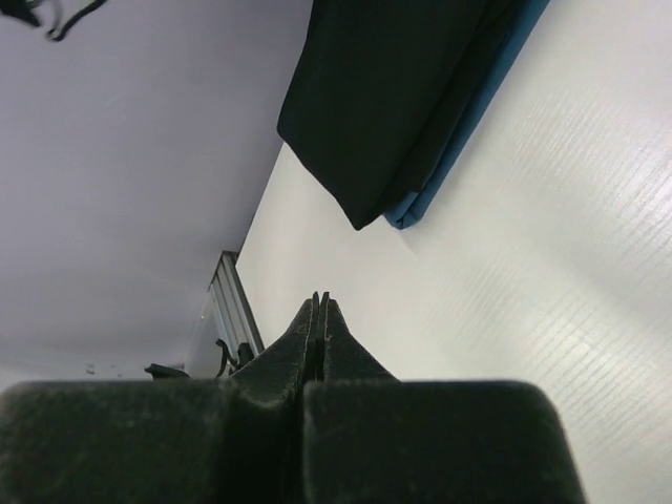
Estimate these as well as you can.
Comparing how far the spot at (506, 28) and the spot at (568, 319) are from the camera, the farther is the spot at (506, 28).
The range from the camera to the spot at (227, 99) is 56 centimeters.
The camera's distance to the spot at (377, 375) comes out to 8 centimeters.
The camera is separated from the spot at (563, 420) by 22 centimeters.
The range from the camera to the spot at (372, 129) is 33 centimeters.
